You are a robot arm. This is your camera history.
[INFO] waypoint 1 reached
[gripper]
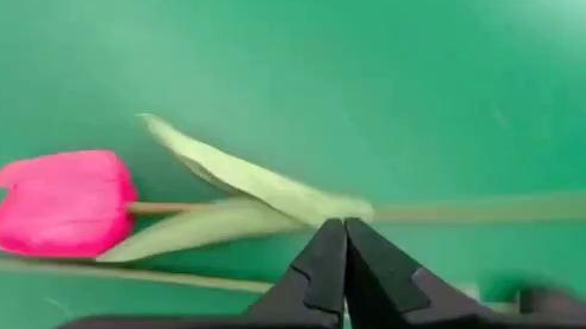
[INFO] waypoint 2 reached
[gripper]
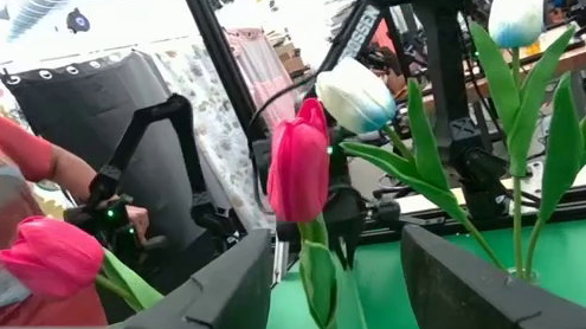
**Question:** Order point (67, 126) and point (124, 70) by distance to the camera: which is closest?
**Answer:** point (67, 126)

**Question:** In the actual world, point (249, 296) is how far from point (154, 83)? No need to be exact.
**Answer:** 2.80 metres

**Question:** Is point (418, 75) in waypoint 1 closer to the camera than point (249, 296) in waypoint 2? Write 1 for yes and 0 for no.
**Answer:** 0

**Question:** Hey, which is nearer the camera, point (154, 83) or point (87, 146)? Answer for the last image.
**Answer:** point (87, 146)

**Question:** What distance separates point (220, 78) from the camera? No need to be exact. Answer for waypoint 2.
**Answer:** 0.74 metres

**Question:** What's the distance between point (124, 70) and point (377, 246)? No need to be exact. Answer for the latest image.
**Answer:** 2.31 metres

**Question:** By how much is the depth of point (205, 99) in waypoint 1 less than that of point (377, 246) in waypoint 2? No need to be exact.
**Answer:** 0.54 metres

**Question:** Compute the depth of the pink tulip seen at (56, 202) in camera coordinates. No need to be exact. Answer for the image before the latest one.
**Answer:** 0.13 metres

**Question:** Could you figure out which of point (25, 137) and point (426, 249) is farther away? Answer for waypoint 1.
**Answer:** point (426, 249)

